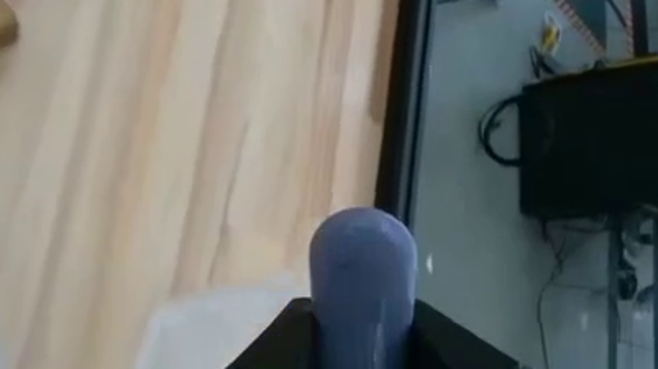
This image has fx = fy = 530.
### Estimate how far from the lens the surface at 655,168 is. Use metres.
1.99 m

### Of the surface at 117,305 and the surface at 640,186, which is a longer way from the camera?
The surface at 640,186

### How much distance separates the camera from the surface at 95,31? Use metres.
0.23 m

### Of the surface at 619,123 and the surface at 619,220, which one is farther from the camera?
The surface at 619,220

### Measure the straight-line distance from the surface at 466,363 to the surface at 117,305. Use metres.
0.18 m

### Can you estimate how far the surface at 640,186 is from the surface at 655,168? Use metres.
0.08 m

